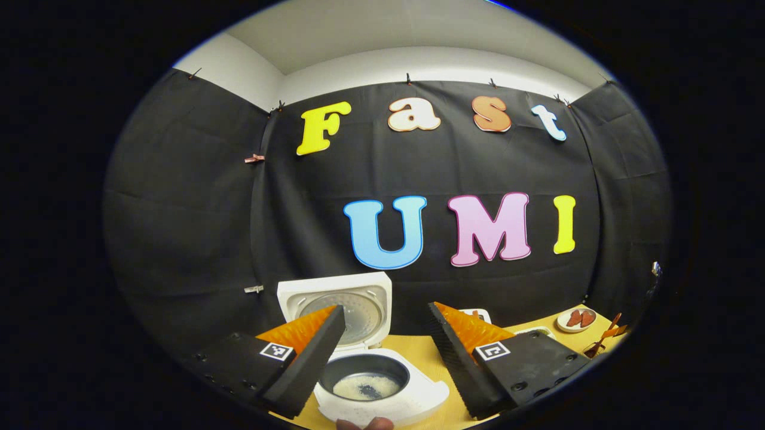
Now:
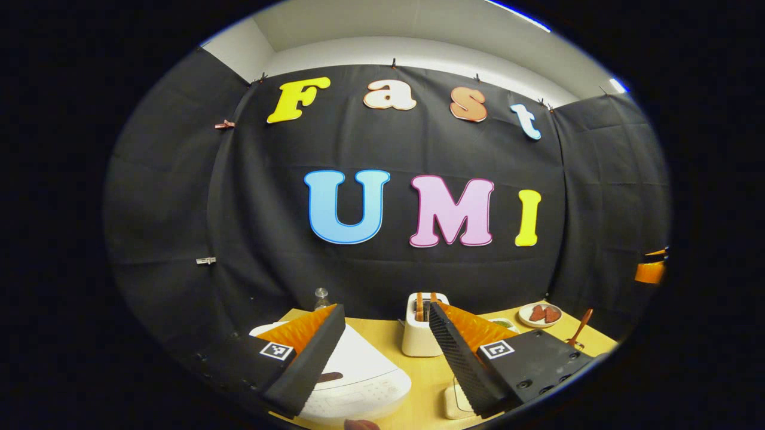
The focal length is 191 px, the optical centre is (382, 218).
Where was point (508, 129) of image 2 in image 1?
[534, 134]
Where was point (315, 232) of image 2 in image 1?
[360, 260]
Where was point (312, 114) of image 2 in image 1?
[340, 142]
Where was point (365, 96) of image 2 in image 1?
[389, 119]
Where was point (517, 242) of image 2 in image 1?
[556, 250]
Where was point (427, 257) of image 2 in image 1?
[469, 274]
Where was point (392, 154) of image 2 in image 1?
[425, 178]
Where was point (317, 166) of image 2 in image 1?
[355, 197]
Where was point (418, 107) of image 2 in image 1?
[443, 125]
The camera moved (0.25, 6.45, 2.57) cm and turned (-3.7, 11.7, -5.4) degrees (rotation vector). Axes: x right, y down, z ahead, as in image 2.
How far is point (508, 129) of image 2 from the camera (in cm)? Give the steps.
Same point in image 1: (534, 134)
Lens distortion: too large to triangulate
Depth ≈ 70.5 cm
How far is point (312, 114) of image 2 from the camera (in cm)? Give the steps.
Same point in image 1: (340, 142)
Lens distortion: too large to triangulate
Depth ≈ 69.7 cm
